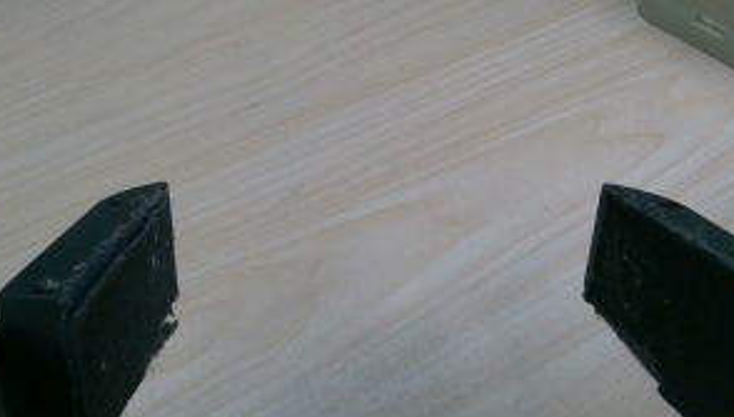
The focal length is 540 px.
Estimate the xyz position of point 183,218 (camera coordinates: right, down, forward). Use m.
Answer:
(-0.072, 0.004, 0.209)

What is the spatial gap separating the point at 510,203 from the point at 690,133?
2.90 inches

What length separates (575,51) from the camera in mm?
241

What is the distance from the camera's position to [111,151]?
239 mm

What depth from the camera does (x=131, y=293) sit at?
0.257 feet

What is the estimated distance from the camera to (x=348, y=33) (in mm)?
271

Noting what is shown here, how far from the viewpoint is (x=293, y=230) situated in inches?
7.82

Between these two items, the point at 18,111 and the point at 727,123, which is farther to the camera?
the point at 18,111

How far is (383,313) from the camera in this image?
174 mm

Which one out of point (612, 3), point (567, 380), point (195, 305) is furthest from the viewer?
point (612, 3)

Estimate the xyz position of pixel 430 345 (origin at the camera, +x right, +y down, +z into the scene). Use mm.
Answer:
(19, 41, 166)

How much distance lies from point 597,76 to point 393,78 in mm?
86

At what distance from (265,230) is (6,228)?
114mm

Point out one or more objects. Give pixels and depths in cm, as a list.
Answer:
- dish (730, 36): 21.8 cm

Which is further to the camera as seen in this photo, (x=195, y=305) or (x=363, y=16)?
(x=363, y=16)

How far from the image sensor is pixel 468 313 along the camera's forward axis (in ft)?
0.56

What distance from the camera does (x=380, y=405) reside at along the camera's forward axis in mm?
157

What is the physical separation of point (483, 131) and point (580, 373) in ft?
0.33
